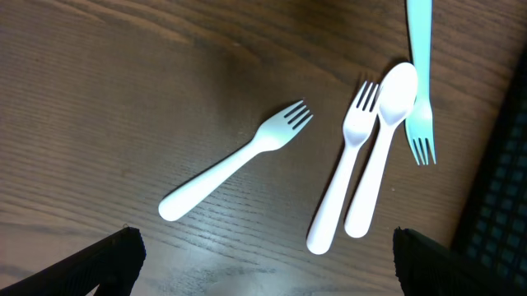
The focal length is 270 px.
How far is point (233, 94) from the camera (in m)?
0.232
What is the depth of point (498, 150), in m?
0.240
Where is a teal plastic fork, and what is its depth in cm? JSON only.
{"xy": [420, 122], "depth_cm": 23.9}
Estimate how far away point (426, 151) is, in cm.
24.5
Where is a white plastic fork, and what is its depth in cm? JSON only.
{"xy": [359, 120], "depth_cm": 23.7}
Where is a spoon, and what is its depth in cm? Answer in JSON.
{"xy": [398, 94], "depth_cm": 23.2}
